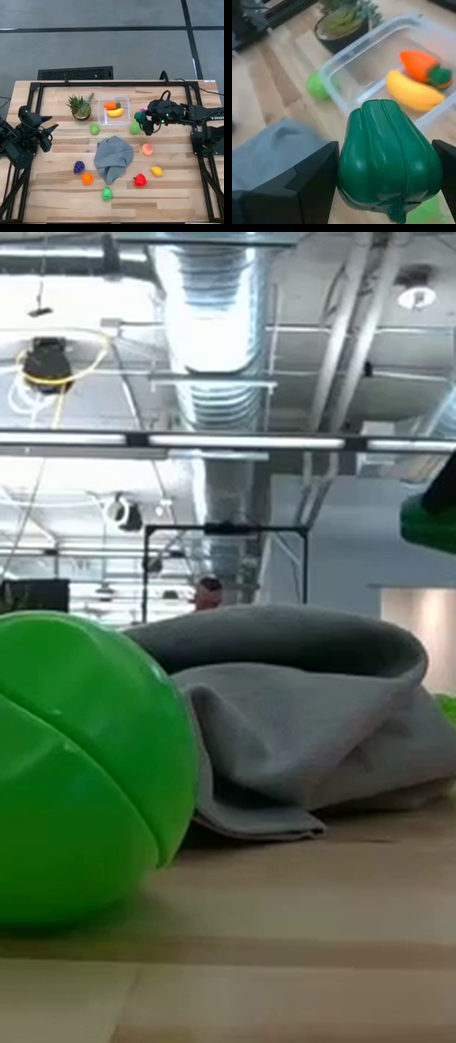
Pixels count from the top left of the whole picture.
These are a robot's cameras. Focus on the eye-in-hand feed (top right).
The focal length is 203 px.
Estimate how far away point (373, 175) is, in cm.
8.0
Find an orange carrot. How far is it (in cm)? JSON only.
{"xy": [423, 66], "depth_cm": 28.0}
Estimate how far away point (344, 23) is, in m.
0.33
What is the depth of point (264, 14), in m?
0.55
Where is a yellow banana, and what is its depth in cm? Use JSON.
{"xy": [413, 92], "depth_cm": 26.5}
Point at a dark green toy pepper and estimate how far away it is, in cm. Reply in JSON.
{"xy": [388, 163], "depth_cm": 8.0}
